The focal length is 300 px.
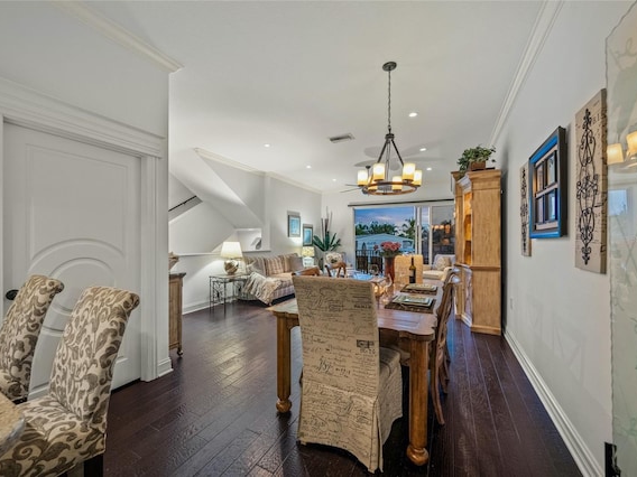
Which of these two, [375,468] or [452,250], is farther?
[452,250]

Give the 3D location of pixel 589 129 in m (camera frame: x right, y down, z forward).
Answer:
(1.36, -0.55, 1.54)

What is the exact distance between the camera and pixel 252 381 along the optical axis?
2595mm

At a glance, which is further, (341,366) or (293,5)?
(293,5)

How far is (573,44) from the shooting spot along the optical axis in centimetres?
179

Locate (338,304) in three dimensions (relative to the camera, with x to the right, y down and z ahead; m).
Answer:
(0.10, 0.35, 1.58)

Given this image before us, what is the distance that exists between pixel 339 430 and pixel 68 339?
143cm

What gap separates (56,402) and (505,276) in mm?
4263

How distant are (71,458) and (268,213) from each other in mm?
5902

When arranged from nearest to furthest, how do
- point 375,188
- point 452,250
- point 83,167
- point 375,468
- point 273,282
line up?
point 375,468 → point 83,167 → point 375,188 → point 273,282 → point 452,250

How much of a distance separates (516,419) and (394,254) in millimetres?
1472

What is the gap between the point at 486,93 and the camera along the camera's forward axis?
326 centimetres

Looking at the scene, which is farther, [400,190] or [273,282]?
[273,282]

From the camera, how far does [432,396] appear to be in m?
2.12

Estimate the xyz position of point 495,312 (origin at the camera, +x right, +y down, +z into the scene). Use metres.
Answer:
(2.20, 0.93, 3.80)

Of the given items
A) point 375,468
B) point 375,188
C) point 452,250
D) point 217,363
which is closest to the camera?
point 375,468

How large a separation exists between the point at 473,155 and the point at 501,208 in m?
0.79

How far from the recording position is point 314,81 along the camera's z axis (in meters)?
2.97

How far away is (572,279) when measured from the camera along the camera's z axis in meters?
1.80

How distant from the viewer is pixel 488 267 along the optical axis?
3.80m

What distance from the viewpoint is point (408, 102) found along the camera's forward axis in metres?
3.41

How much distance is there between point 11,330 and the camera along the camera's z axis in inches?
57.4

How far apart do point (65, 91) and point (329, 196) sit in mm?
7501
